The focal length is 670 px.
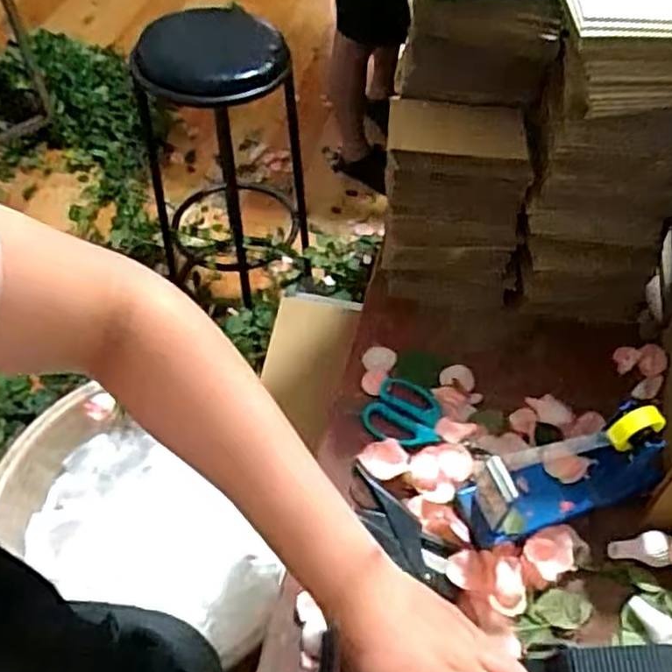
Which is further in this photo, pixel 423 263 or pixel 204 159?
pixel 204 159

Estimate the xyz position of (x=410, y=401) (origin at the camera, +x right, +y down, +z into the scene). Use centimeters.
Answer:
(8.4, 7.2, 74.4)

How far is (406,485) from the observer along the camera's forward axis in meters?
0.685

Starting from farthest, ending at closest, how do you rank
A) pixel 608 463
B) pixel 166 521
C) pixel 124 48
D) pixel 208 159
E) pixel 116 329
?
1. pixel 124 48
2. pixel 208 159
3. pixel 166 521
4. pixel 608 463
5. pixel 116 329

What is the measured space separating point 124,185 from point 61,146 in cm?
24.9

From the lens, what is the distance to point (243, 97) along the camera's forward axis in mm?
1281

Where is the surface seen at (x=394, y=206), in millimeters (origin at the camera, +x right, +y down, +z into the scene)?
(64, -141, 718)

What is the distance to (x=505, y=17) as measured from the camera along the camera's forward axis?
0.601 meters

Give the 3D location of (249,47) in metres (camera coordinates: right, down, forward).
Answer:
(-0.172, -0.576, 1.326)

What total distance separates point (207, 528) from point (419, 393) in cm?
68.1

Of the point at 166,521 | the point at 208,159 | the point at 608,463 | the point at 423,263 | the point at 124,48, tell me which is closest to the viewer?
the point at 608,463

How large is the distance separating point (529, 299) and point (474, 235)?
0.382 feet

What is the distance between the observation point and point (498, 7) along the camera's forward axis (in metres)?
0.598

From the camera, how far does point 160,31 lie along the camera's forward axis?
54.67 inches

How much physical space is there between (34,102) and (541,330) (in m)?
1.977

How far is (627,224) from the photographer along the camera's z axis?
69.4cm

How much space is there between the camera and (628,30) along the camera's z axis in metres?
0.553

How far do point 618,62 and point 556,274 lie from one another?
26.8cm

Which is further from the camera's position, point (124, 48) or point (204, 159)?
point (124, 48)

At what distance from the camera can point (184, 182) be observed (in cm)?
220.1

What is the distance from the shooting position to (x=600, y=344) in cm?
79.9

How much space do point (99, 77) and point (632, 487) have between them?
6.764 feet

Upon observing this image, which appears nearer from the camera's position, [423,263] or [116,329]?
[116,329]
